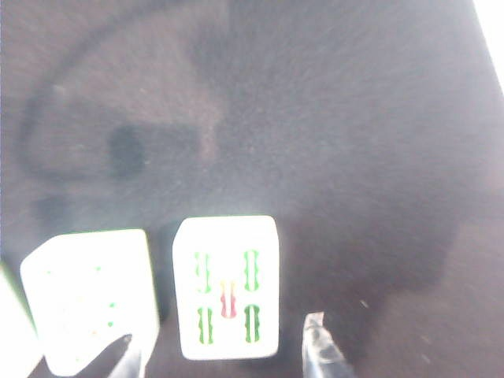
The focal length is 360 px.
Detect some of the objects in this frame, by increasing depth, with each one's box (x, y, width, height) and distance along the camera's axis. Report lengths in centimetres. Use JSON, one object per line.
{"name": "white mahjong tile", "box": [173, 216, 106, 144], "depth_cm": 11.3}
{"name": "white mahjong tile", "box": [21, 229, 138, 147], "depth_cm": 11.6}
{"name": "white mahjong tile", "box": [0, 262, 42, 116], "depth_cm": 12.4}

